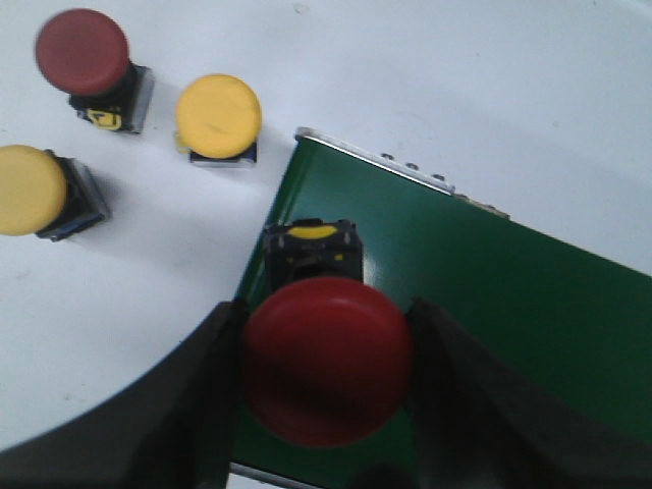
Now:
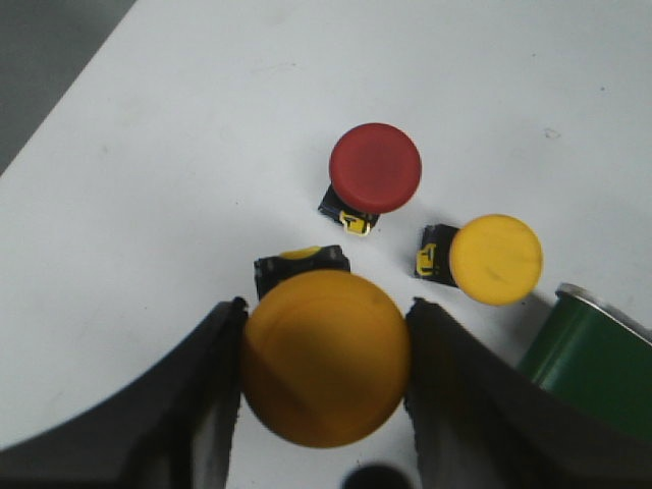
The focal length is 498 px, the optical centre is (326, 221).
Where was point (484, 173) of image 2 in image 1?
[245, 55]
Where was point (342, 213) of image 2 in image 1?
[89, 111]
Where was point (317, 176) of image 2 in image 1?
hidden
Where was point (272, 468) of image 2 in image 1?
[99, 369]
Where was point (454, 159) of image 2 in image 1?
[213, 46]
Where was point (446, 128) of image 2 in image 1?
[199, 17]
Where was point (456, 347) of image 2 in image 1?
on the gripper
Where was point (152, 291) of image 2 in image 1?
out of view
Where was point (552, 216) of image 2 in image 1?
[317, 83]
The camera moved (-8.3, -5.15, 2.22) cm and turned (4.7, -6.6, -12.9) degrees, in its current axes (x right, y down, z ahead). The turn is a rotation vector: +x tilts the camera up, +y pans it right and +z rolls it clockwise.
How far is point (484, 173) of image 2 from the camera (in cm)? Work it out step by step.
Match in image 1: (245, 55)
Lens distortion: small
With the camera's turn undone = (245, 55) rotated by (-4.7, 6.6, 12.9) degrees = (337, 93)
Shift in x = 337 - 484 = -147 px
Pixels from centre = 337 - 326 = 11 px
Depth = (focal length × move right - pixels from centre × move ahead) / shift = (498 × (-8.3) - 11 × 2.22) / (-147) = (-4133.4 - 24.42) / (-147) = -4157.82 / (-147) = 28.3 cm
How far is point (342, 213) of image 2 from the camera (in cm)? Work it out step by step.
Match in image 1: (89, 111)
Lens distortion: small
With the camera's turn undone = (89, 111) rotated by (-4.7, 6.6, 12.9) degrees = (183, 116)
Shift in x = 183 - 342 = -159 px
Pixels from centre = 183 - 326 = -143 px
Depth = (focal length × move right - pixels from centre × move ahead) / shift = (498 × (-8.3) - (-143) × 2.22) / (-159) = (-4133.4 - (-317.46)) / (-159) = -3815.94 / (-159) = 24.0 cm
